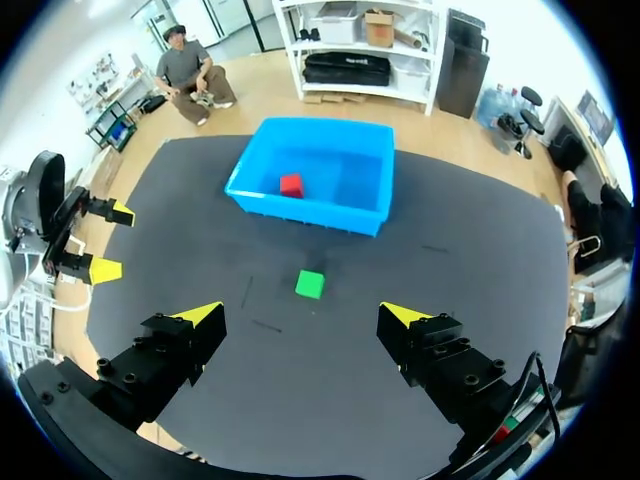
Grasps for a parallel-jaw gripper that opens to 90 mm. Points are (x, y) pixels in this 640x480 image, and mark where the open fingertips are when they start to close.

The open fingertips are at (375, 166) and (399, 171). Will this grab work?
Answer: Yes

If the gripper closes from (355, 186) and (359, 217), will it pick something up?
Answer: No

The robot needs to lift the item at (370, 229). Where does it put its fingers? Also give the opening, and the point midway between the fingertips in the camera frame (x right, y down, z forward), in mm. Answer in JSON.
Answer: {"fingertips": [[271, 224], [284, 193]], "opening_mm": 51, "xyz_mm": [-43, -34, 294]}

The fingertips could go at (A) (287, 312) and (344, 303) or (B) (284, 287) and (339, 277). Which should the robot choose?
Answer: B

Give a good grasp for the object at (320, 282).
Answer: [[293, 283], [331, 289]]

